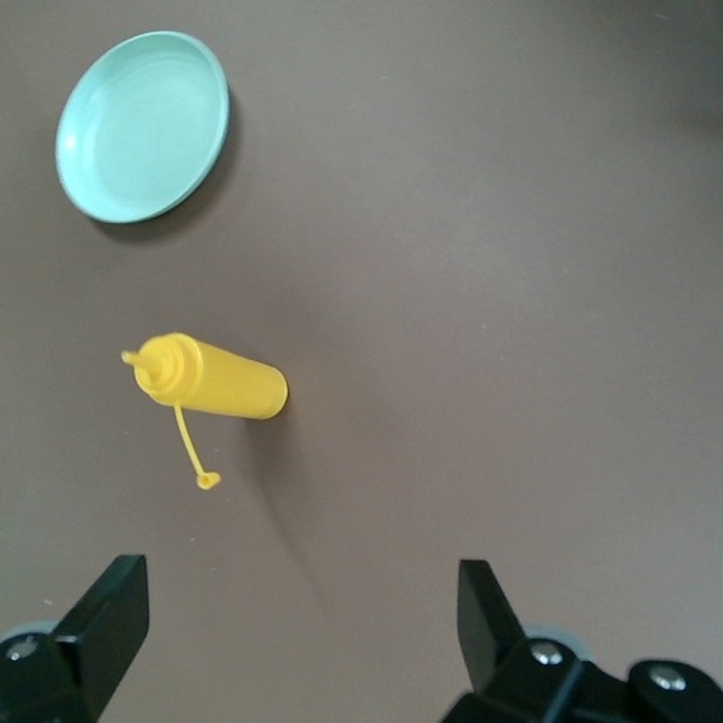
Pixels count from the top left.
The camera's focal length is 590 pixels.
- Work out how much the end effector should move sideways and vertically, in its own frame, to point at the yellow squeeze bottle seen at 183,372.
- left by 9.0 cm, up by 3.0 cm
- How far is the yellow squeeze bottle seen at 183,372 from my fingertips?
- roughly 22.9 cm
